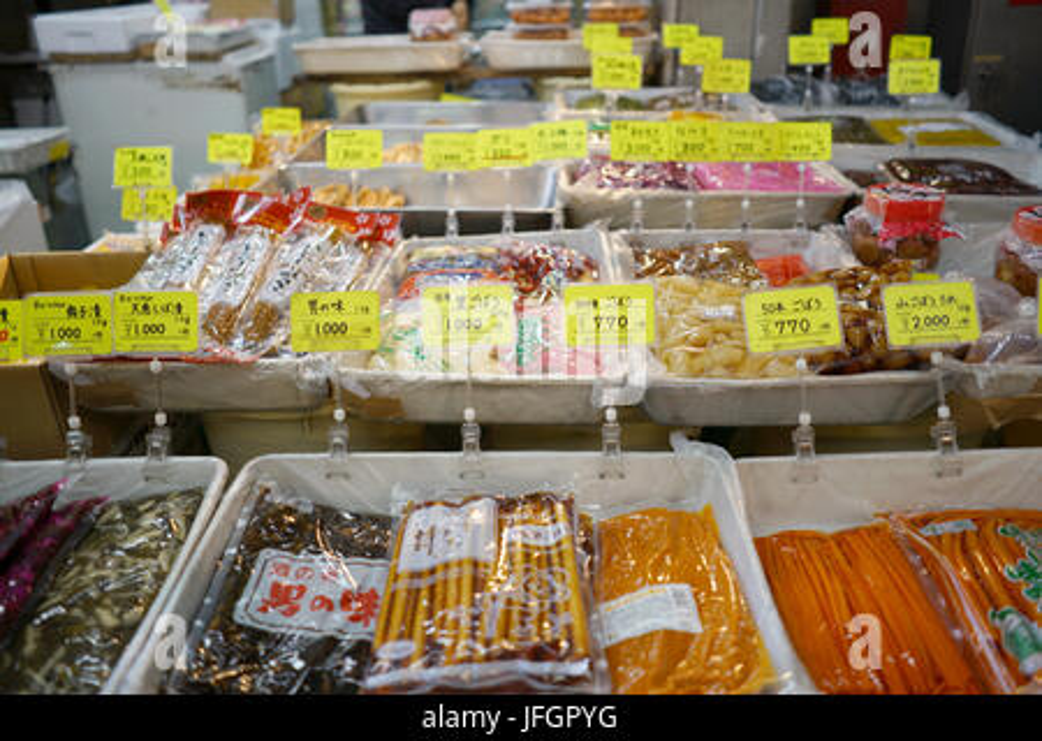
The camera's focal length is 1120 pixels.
Find the true width of the vacuum sealed package at (485, 598). A rough figure will do. Say it as you would aloud.
Answer: Twenty-one centimetres
How long do you think the white label sticker at (313, 593) is? A rough figure will do. Say it as you would aloud.
Answer: Fourteen centimetres
How far is the white label sticker at (313, 593) from where the picture was taken? A rough figure will do. Say it as you would aloud.
Answer: One hundred twelve centimetres
Depth of the vacuum sealed package at (485, 598) from the viewer? A rough figure will do. Say it as you would aloud.
Answer: One hundred eight centimetres
Any idea how far the yellow price tag at (793, 320) is from the white label sticker at (313, 593)? A rough figure will do. Say it as you would aloud.
Answer: Fifty-eight centimetres
What size is the yellow price tag at (793, 320) along its longest edge? A rough figure will do. Say it as you would aloud.
Answer: Ten centimetres
